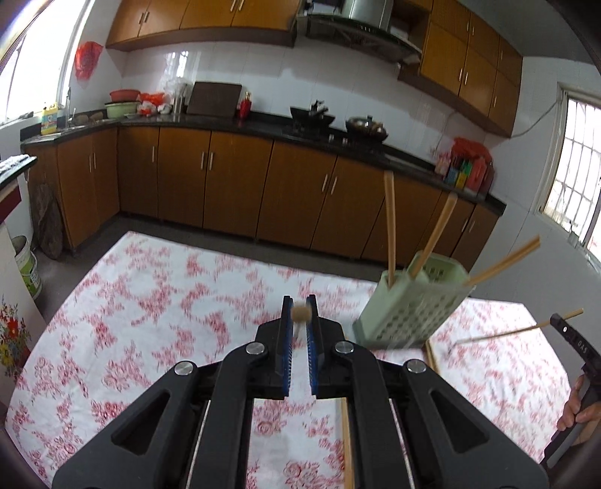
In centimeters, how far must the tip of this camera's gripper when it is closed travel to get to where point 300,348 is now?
18.7

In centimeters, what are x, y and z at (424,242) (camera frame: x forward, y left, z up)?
(158.1, -94.4, 1.5)

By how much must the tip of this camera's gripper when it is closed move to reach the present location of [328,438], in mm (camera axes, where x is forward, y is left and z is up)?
(53, -31, -174)

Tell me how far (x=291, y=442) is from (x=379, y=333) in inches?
7.16

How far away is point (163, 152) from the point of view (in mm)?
1215

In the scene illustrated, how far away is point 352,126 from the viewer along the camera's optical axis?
4.609 feet

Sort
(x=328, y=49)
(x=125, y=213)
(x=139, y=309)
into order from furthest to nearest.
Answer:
(x=125, y=213)
(x=328, y=49)
(x=139, y=309)

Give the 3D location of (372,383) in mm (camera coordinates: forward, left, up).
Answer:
(60, -22, -43)

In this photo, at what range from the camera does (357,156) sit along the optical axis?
127.4 centimetres

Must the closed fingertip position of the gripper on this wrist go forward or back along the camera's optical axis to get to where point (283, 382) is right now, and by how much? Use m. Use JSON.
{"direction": "back", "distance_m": 0.064}

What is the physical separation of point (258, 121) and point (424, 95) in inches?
56.68

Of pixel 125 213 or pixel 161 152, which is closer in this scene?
pixel 161 152

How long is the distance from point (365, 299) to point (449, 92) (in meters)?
1.768

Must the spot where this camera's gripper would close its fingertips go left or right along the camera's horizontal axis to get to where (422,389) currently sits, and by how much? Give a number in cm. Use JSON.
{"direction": "right", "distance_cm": 3.9}

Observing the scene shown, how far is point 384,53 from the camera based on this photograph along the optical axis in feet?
4.040

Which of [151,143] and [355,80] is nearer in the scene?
[151,143]

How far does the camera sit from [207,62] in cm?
135.5

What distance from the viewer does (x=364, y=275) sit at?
159.2 centimetres

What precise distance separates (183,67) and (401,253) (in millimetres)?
2380

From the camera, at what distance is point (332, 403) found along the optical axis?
0.225 metres

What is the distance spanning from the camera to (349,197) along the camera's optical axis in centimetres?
141.1

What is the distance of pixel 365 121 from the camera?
1361 millimetres

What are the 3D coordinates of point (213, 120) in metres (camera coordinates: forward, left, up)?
(1.321, 0.579, 0.831)

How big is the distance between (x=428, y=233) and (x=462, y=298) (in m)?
1.481

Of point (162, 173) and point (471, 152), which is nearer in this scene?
point (162, 173)

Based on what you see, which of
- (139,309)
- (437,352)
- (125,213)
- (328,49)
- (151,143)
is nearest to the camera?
(139,309)

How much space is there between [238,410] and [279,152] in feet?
4.411
